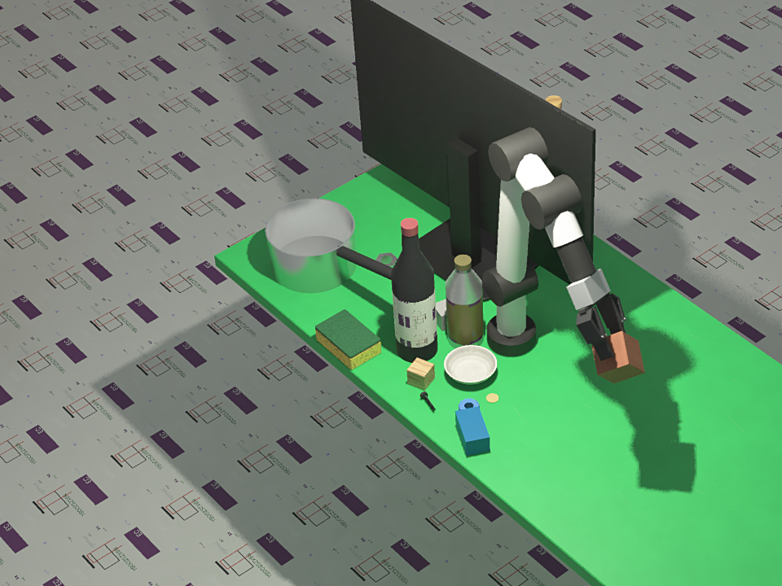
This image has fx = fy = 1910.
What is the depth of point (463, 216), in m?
3.558
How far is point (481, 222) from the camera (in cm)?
357.2
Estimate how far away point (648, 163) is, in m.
4.927
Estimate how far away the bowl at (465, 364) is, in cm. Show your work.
Actual span ≈ 9.4 cm
Edge pixels: (444, 364), (496, 364)
Apparent span = 496 − 444 = 52 px
Depth = focal length × actual span ÷ apparent span = 1910 × 9.4 ÷ 52 = 345.3 cm
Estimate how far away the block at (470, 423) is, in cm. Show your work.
Actual span ≈ 8.3 cm
Edge pixels: (465, 408), (479, 452)
Apparent span = √((479 − 465)² + (452 − 408)²) = 46 px
Depth = focal length × actual span ÷ apparent span = 1910 × 8.3 ÷ 46 = 344.6 cm
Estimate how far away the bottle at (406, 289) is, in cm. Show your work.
Actual span ≈ 7.5 cm
Edge pixels: (392, 291), (434, 288)
Apparent span = √((434 − 392)² + (291 − 288)²) = 42 px
Depth = focal length × actual span ÷ apparent span = 1910 × 7.5 ÷ 42 = 341.1 cm
